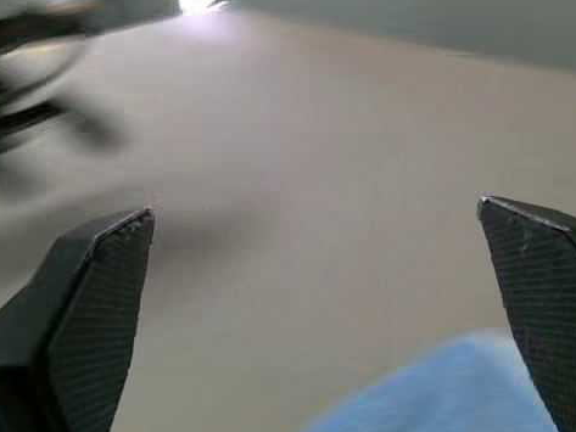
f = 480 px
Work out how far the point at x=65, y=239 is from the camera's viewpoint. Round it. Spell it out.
eight centimetres
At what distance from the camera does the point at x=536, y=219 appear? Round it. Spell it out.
eight centimetres
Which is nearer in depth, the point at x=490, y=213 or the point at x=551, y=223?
the point at x=551, y=223
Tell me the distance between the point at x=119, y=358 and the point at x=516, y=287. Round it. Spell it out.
seven centimetres
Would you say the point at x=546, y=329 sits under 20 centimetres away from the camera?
yes
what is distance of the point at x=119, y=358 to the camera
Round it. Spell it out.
eight centimetres
